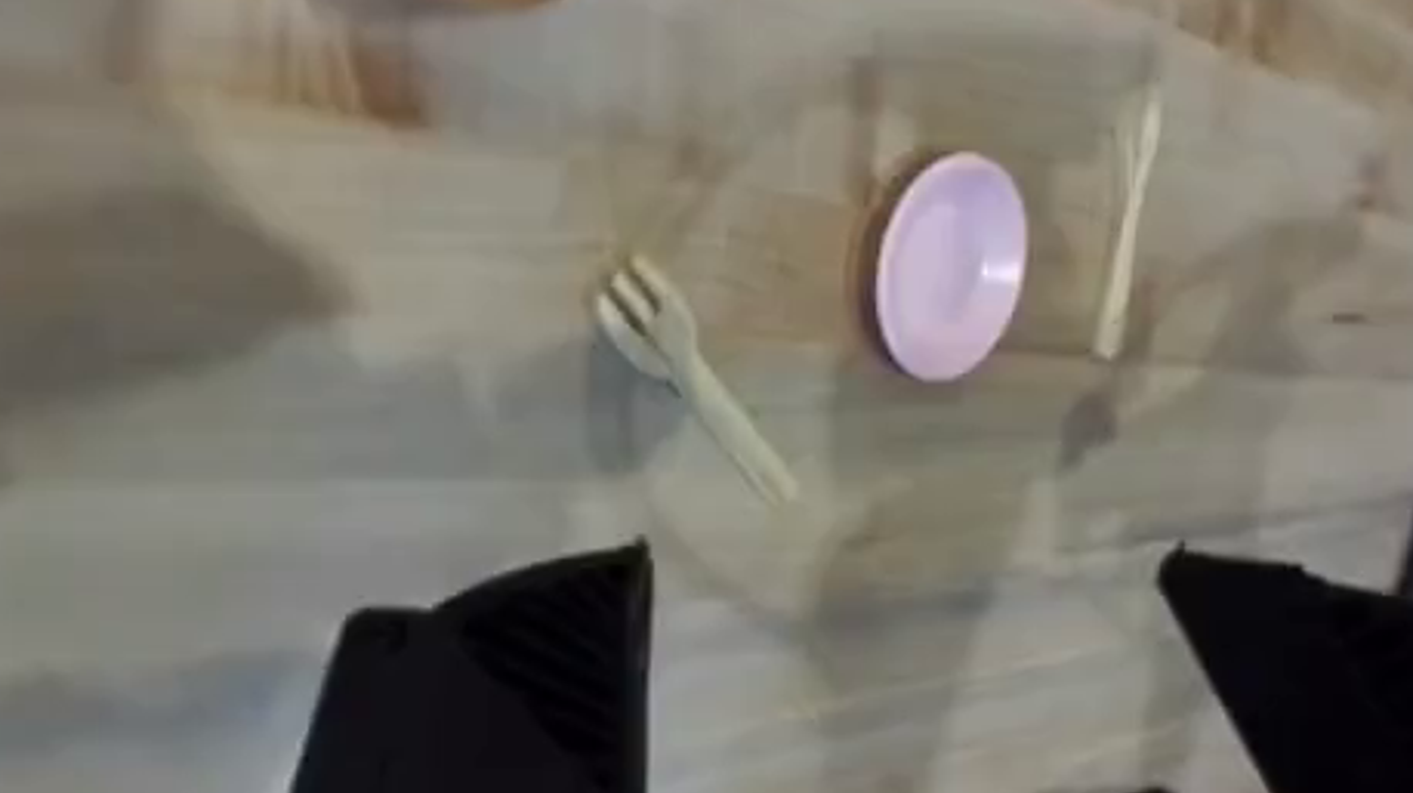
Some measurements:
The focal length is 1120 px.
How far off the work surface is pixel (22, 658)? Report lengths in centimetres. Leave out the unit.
0.0
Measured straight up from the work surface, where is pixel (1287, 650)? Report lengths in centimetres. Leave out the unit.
22.6
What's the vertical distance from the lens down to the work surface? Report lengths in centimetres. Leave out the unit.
26.8
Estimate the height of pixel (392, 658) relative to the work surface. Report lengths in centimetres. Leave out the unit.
17.3
